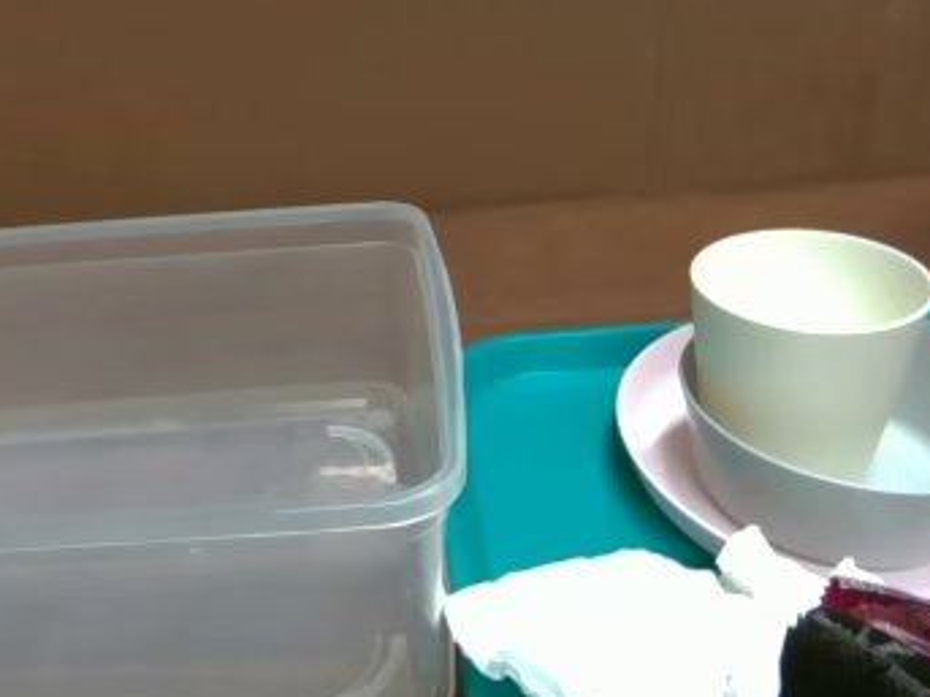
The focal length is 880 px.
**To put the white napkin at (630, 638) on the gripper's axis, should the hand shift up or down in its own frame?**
You'd move down.

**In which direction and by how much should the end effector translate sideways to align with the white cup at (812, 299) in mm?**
161 mm to the right or so.

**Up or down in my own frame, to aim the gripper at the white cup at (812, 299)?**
You'd move down.

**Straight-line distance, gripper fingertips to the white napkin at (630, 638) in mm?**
It's 179 mm.

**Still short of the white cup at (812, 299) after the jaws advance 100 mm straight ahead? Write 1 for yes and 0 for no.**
1

